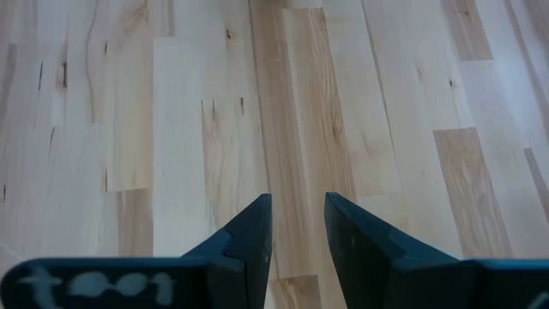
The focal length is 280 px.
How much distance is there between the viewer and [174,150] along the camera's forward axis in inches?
9.70

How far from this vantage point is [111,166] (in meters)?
0.238

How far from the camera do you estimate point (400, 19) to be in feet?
0.989

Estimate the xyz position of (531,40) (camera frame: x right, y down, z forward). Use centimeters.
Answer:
(28.4, -13.0, 30.7)

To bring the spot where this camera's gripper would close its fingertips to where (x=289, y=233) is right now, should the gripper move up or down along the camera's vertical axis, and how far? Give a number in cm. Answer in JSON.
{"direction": "down", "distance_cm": 4.5}

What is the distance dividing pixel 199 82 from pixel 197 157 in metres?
0.074

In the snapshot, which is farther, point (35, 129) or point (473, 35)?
point (473, 35)

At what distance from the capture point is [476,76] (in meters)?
0.290

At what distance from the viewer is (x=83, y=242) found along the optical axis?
222mm

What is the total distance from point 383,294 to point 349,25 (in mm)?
293

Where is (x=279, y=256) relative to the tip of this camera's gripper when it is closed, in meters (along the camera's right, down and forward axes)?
(-0.008, 0.063, 0.122)

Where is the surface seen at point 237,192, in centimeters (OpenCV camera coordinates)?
(-3.4, 3.0, 24.1)

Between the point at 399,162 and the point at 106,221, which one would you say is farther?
the point at 399,162

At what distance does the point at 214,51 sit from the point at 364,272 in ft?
0.843

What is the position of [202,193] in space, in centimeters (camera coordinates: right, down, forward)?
(-6.4, 3.1, 23.9)

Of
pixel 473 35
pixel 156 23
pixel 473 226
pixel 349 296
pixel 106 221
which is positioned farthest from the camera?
pixel 473 35

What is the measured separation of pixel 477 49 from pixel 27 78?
0.452 metres

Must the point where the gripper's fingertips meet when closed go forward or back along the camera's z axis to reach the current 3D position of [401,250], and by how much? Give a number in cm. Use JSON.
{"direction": "back", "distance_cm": 4.7}

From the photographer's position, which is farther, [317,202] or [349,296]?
[317,202]

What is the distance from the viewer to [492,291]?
37 millimetres

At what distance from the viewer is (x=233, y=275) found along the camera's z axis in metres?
0.042

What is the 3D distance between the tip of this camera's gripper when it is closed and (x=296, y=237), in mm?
136

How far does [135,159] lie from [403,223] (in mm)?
243

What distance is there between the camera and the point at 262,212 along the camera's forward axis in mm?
87

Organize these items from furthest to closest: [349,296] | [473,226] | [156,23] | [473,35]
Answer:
[473,35] → [156,23] → [473,226] → [349,296]

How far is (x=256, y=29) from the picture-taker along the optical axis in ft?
0.932

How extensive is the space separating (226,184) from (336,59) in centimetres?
16.7
